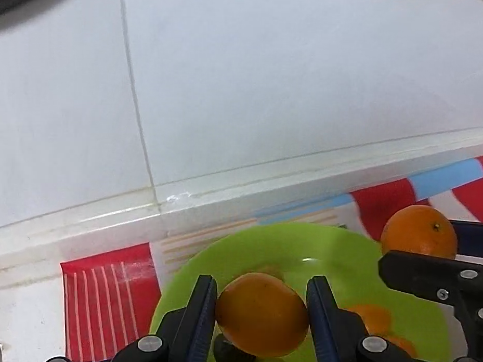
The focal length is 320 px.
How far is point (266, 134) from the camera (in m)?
0.27
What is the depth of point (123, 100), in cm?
20.2
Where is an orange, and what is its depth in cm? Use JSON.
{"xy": [260, 313], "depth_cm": 10.1}
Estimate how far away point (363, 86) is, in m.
0.27
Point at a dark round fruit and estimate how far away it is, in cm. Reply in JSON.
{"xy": [229, 356], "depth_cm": 18.5}
